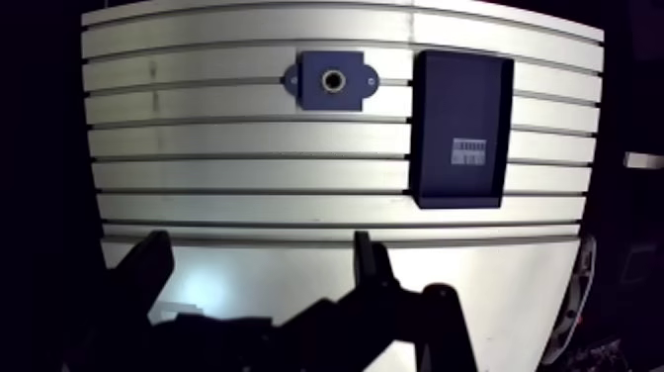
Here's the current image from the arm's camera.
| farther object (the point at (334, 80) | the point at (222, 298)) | the point at (222, 298) |
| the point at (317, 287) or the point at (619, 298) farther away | the point at (619, 298) |
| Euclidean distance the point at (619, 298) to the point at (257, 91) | 241 centimetres |
